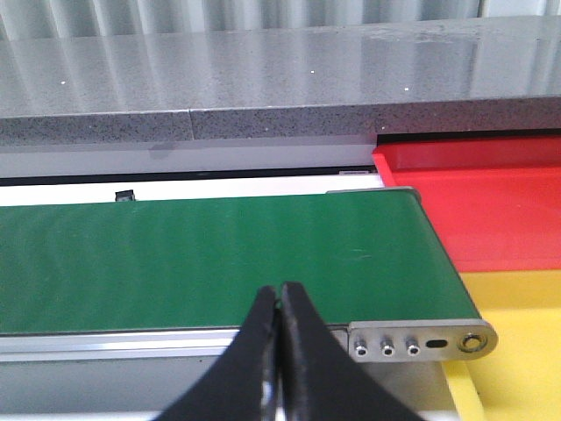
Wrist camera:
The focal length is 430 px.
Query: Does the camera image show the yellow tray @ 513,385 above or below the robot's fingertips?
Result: below
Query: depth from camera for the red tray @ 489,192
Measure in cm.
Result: 48.5 centimeters
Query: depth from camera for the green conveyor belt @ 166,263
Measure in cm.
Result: 29.9 centimeters
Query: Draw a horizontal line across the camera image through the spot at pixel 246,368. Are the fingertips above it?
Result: yes
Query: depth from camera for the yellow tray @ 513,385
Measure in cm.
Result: 27.4 centimeters
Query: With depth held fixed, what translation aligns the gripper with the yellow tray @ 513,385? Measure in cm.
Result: right 14.4 centimeters, down 13.4 centimeters
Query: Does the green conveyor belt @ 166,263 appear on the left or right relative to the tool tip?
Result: left
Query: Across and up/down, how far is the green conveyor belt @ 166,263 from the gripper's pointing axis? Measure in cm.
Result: left 8.1 centimeters, down 7.5 centimeters
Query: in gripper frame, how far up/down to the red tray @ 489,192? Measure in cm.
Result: down 9.1 centimeters
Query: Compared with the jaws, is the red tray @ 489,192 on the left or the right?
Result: right
